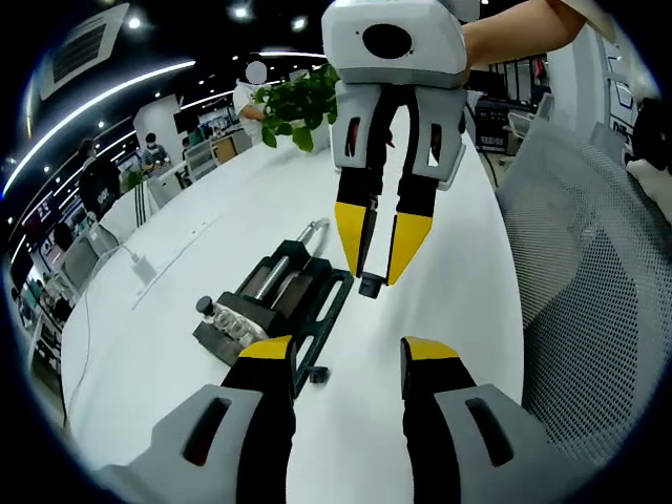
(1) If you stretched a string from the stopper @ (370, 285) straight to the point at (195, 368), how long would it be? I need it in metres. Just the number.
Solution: 0.217
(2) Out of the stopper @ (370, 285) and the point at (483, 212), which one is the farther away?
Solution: point at (483, 212)
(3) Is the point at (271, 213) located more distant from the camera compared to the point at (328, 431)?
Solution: Yes.
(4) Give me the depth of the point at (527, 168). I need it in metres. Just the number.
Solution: 0.231
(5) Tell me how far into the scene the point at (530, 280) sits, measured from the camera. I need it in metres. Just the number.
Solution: 0.196
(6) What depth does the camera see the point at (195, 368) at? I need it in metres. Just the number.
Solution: 0.180
